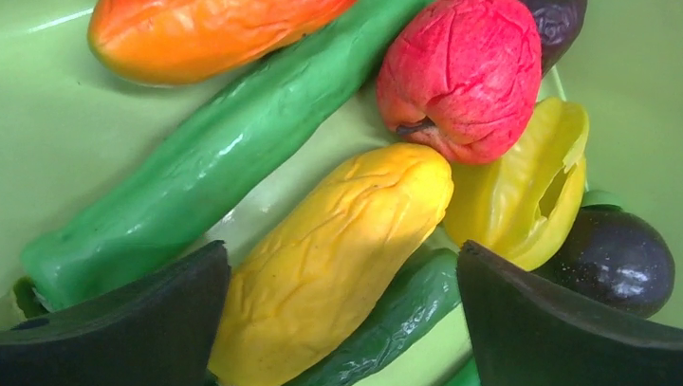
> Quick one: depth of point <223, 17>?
Point <223, 17> sits about 12.3 cm away.
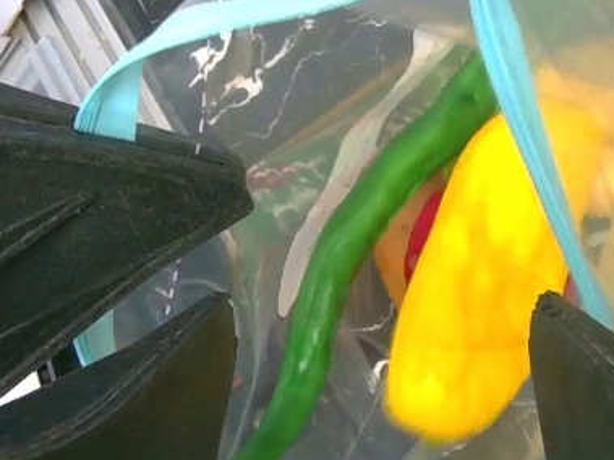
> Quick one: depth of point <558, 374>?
Point <558, 374> sits about 11.9 cm away.
